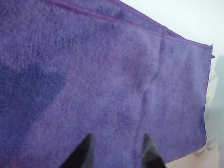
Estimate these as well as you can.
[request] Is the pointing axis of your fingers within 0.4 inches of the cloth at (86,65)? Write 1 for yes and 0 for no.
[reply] 0
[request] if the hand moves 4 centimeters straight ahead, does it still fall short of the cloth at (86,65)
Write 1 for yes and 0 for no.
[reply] 1
